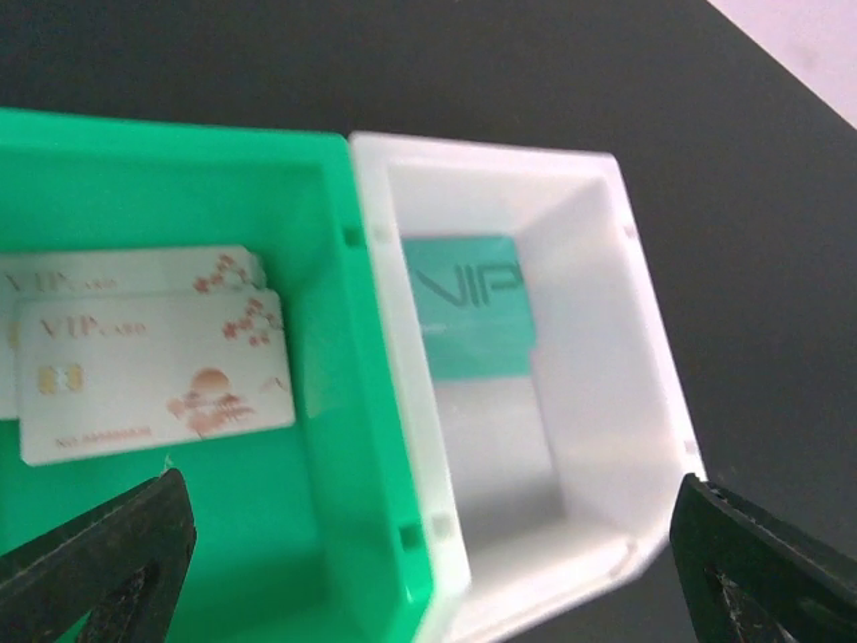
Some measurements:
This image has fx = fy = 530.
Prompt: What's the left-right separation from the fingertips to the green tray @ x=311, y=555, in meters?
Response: Left: 0.048 meters.

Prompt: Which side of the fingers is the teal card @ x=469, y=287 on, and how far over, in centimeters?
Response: Right: 1.6 centimeters.

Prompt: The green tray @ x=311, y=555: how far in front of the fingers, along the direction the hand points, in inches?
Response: 2.8 inches.

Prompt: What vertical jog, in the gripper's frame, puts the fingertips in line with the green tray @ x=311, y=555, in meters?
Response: Down: 0.096 meters.

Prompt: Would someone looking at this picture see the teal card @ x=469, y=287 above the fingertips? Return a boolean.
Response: True.

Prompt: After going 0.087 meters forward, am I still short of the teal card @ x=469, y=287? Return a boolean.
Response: True

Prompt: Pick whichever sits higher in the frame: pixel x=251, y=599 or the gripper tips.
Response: The gripper tips.

